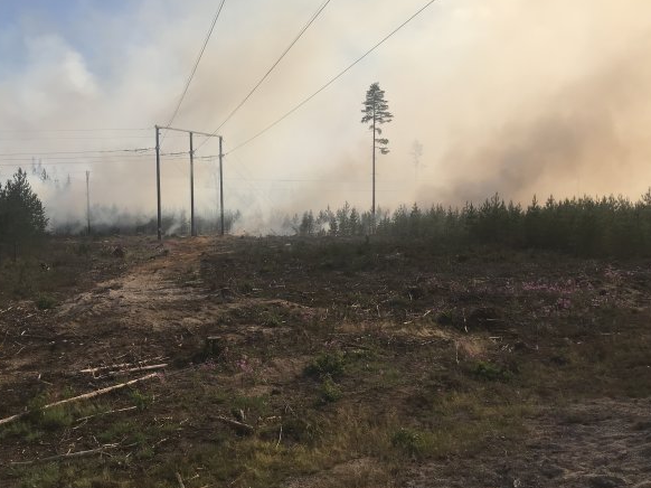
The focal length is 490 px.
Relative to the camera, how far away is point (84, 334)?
15.8 meters

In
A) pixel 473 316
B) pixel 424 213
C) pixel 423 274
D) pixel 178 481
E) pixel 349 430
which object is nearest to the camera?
pixel 178 481

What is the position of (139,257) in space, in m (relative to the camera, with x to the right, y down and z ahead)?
(-15.64, 1.16, 41.42)

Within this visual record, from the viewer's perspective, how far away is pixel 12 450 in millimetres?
8608

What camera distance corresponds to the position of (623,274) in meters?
23.2

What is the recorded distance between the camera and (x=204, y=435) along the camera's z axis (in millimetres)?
8708

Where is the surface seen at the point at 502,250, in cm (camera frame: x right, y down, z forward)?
(1211, 42, 3279)

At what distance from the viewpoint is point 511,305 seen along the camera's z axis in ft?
59.0

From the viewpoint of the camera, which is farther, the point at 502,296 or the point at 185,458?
the point at 502,296

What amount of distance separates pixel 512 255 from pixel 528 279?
7914mm

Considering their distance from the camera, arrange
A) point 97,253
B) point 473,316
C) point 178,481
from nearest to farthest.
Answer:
point 178,481 < point 473,316 < point 97,253

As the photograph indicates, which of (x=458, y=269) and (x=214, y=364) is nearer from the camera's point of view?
(x=214, y=364)

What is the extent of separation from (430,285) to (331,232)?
4379cm

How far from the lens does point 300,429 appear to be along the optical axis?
878 centimetres

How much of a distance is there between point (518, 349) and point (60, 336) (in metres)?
13.8

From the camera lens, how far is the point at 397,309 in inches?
712

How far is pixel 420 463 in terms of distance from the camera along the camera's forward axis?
7.26 m

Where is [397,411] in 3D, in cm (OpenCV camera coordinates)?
(140, 323, 947)

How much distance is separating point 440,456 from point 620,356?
24.3 ft

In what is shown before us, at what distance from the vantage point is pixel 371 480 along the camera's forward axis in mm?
6783

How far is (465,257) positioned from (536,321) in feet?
47.7

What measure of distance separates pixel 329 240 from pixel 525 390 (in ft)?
129

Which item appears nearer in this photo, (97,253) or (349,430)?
(349,430)
